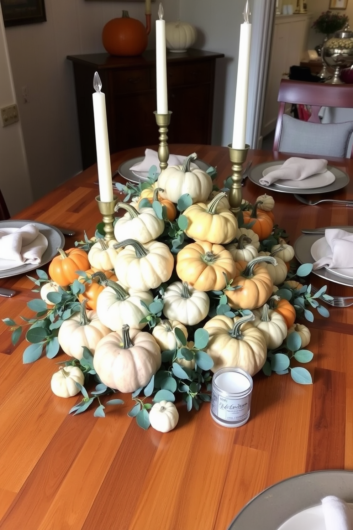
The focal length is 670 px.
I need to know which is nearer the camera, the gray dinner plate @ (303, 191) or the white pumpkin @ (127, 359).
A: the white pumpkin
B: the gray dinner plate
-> A
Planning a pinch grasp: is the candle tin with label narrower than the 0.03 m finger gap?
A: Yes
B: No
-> B
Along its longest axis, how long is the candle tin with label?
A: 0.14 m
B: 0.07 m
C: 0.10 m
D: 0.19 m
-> C
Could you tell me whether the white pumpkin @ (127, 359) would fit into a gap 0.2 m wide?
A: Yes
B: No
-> A
